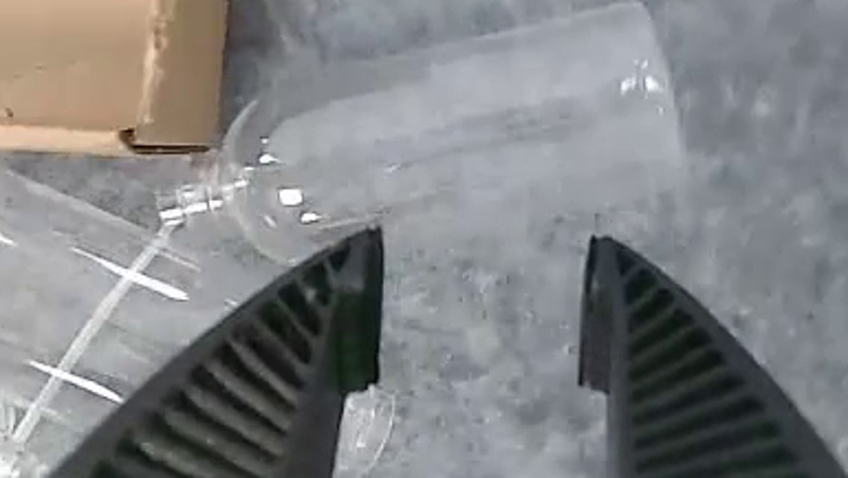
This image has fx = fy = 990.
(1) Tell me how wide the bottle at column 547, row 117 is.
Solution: It's about 4.2 centimeters across.
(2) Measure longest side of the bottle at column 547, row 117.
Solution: I'd guess 12.8 centimeters.
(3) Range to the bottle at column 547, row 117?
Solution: I'd say 24.3 centimeters.
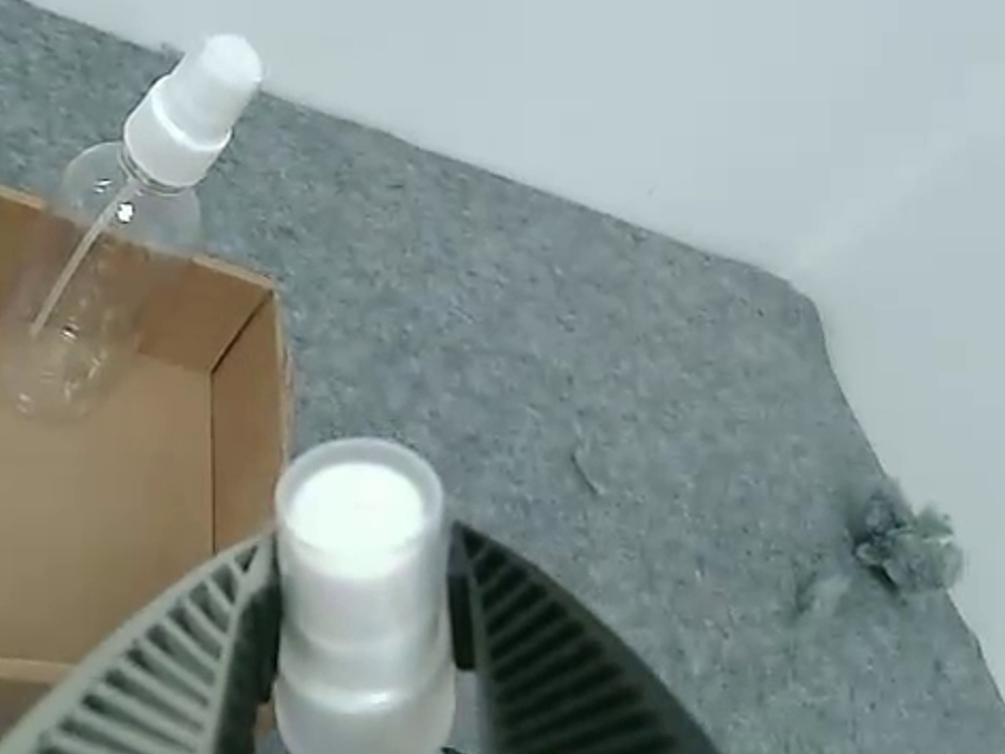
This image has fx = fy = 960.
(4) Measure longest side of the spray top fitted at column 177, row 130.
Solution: I'd guess 4.4 centimeters.
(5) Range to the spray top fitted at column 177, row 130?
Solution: I'd say 24.0 centimeters.
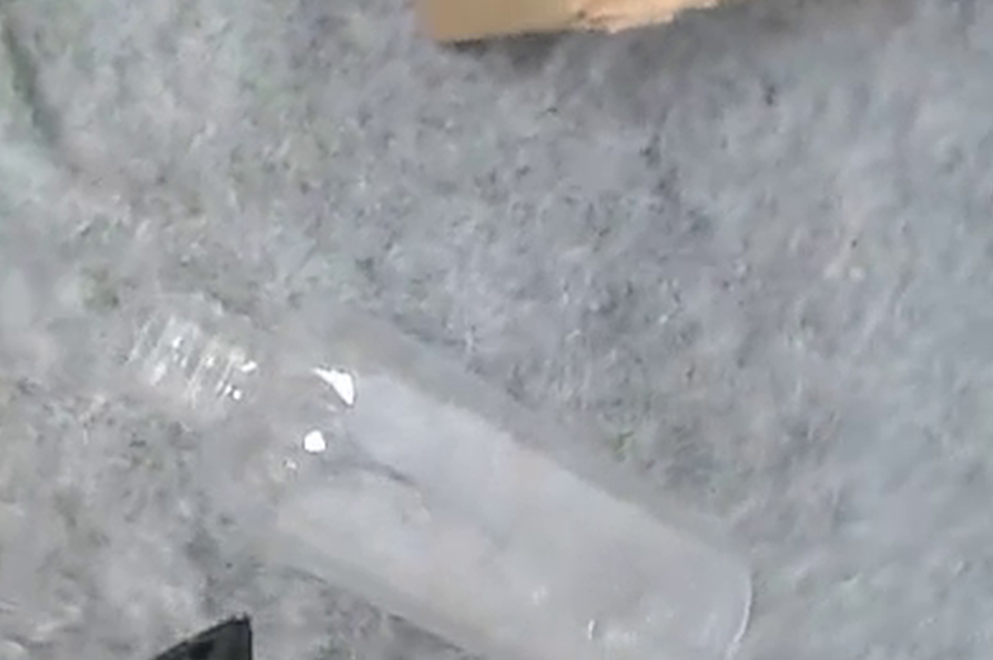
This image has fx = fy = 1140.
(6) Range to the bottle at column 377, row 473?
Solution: I'd say 21.3 centimeters.
